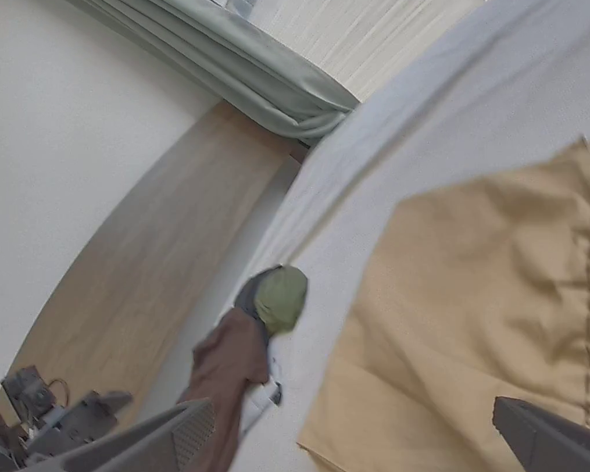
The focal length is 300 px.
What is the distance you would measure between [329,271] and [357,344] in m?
0.217

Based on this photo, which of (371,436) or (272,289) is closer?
(371,436)

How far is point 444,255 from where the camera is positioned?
0.619ft

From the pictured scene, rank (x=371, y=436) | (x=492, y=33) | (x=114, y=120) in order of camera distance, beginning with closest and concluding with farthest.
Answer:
(x=371, y=436), (x=492, y=33), (x=114, y=120)

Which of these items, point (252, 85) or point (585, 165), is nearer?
point (585, 165)

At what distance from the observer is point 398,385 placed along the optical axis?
0.157m

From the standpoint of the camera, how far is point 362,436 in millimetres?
158

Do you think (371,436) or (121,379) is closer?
(371,436)

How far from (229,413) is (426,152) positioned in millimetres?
441

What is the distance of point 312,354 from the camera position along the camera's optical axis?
0.339m

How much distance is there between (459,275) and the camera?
0.551ft

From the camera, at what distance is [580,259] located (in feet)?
0.285

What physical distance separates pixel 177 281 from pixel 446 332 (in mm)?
937

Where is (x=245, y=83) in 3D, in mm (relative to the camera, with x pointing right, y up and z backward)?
(-219, 625, -1193)

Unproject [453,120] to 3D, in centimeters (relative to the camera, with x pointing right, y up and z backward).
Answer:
(20.8, 16.1, -35.8)

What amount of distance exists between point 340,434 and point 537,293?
0.487 feet

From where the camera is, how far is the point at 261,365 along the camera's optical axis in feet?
1.343

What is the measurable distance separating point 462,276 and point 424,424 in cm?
9.1

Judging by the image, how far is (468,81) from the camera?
387 mm

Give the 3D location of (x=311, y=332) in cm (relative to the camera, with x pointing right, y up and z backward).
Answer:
(1.9, -12.3, -37.5)

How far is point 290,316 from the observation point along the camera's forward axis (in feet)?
1.417

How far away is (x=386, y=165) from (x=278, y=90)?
88.8cm

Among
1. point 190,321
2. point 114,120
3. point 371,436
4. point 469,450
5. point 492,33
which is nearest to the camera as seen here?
point 469,450
